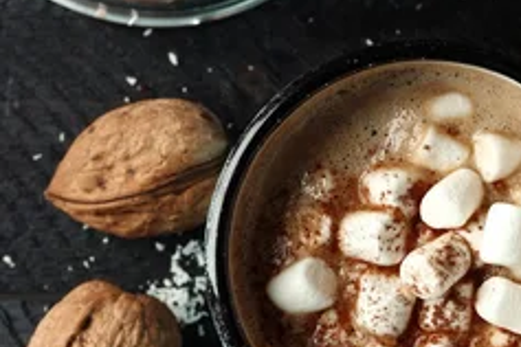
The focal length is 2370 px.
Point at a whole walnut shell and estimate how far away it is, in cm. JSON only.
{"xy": [141, 170], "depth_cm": 53.4}
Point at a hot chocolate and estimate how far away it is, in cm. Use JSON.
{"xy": [425, 255], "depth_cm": 51.7}
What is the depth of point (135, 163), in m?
0.54
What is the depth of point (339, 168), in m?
0.53
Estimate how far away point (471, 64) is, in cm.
51.8
